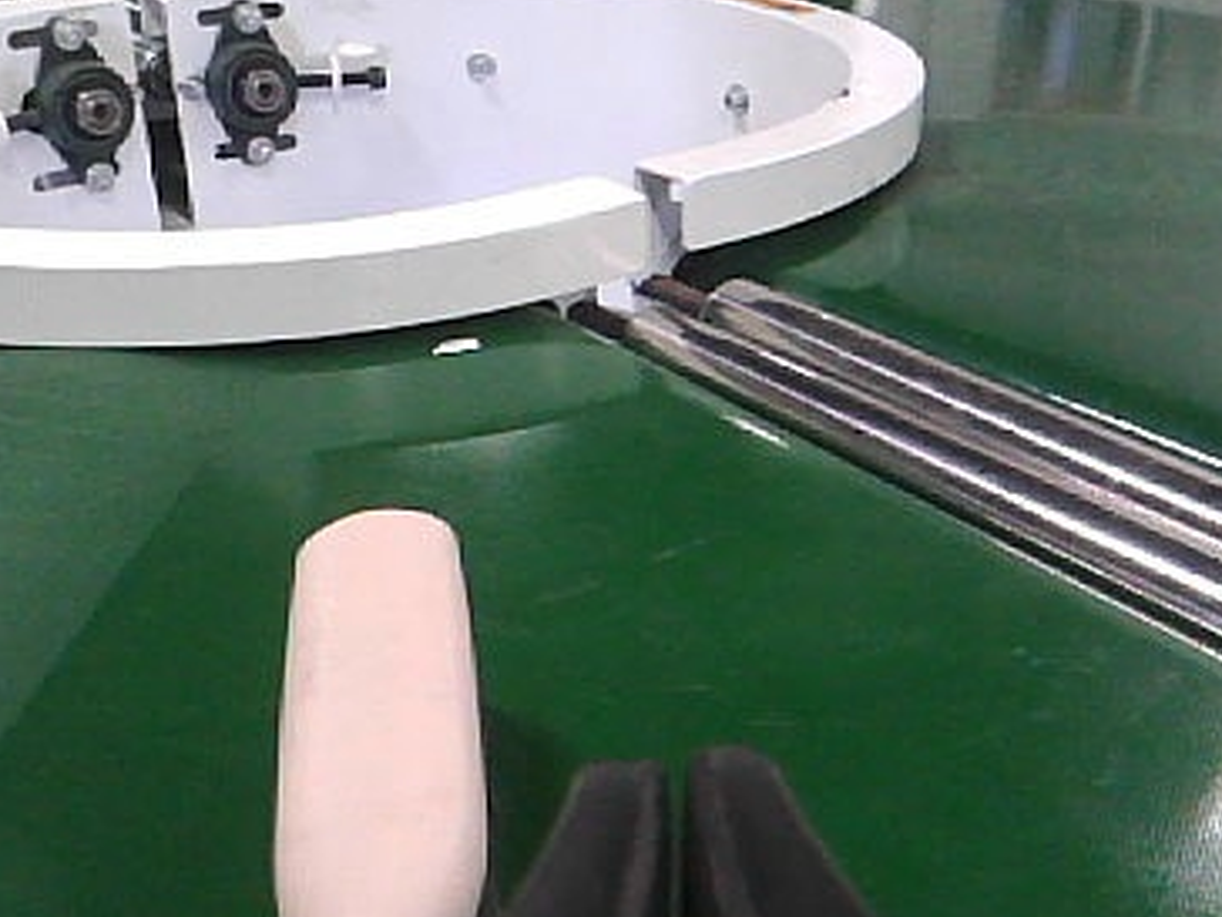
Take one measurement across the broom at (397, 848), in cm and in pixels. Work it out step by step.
Physical size ≈ 4.1 cm
Edges: (273, 843), (484, 852)
Size in pixels = √((484 - 273)² + (852 - 843)²) = 211 px
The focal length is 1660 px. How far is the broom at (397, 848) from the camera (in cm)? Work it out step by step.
Depth = focal length · physical size / size in pixels = 1660 · 4.1 / 211 = 32.3 cm
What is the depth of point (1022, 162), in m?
0.905
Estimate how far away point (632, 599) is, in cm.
48.5
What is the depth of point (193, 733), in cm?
43.1
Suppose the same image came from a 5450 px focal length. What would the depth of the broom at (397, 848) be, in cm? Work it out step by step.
Depth = focal length · physical size / size in pixels = 5450 · 4.1 / 211 = 105.9 cm
